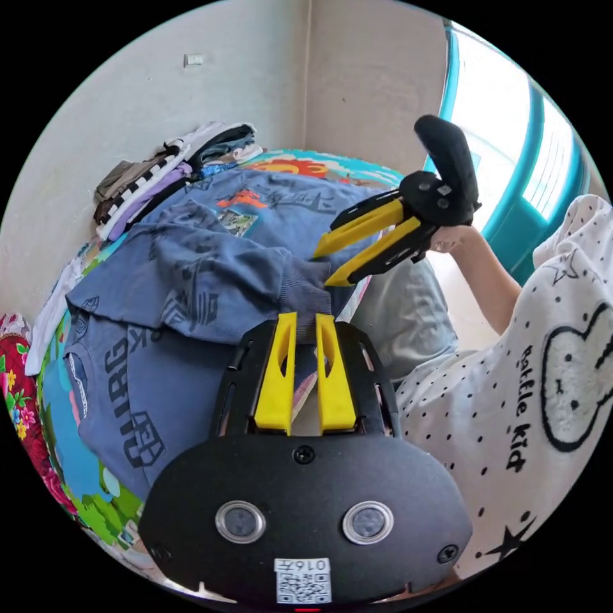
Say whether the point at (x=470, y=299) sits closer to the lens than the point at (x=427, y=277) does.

no

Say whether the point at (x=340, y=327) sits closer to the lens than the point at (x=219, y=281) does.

yes

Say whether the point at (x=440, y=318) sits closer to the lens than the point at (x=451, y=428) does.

no

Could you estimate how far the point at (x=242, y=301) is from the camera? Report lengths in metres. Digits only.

0.179

